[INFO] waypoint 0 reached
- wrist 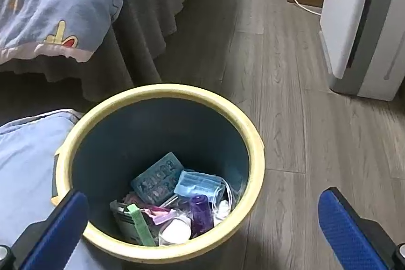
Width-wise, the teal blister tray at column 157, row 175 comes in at 6.8 centimetres.
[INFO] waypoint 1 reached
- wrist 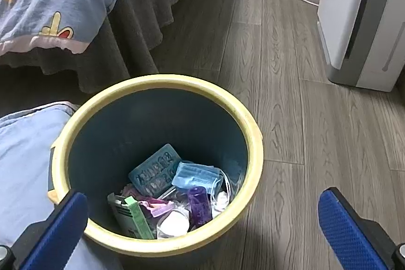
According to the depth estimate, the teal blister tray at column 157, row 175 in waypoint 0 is 50.4 centimetres from the camera.
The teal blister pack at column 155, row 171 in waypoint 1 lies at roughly 50.1 centimetres from the camera.
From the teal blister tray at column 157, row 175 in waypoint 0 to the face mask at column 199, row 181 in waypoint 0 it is 8.0 centimetres.
